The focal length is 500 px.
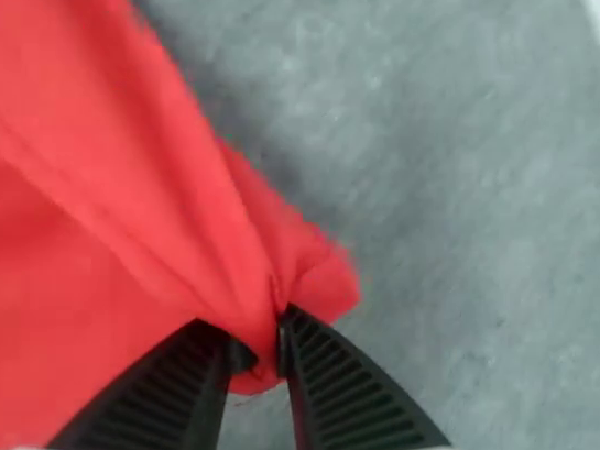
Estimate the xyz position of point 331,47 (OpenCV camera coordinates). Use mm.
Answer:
(13, -72, 203)

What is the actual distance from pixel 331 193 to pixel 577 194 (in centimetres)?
14.5

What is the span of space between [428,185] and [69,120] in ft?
0.506

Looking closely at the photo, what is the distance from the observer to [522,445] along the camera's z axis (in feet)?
0.904

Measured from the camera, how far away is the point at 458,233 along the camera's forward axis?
23.9 cm

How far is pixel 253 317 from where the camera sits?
0.126 meters

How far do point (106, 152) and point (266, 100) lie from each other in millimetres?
78

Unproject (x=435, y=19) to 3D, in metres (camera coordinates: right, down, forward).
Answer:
(0.060, -0.091, 0.219)

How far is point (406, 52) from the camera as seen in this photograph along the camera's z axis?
216 millimetres

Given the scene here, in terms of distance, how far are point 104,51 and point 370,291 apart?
0.474 feet

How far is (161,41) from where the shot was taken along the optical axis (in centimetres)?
17.7

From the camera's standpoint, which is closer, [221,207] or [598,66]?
[221,207]

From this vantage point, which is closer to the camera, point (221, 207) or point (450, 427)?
point (221, 207)

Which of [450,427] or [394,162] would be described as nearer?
[394,162]

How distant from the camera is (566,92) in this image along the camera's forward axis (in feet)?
0.833

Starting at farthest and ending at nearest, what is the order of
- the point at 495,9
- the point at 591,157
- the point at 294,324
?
the point at 591,157, the point at 495,9, the point at 294,324

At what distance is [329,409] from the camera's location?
9.2 centimetres

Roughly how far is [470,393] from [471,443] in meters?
0.029

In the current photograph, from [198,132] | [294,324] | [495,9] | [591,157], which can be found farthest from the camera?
[591,157]

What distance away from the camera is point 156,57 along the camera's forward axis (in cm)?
14.4

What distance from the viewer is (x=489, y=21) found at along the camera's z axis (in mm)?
230

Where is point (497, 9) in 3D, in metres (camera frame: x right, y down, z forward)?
(0.091, -0.100, 0.231)

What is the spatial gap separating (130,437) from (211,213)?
6.6cm
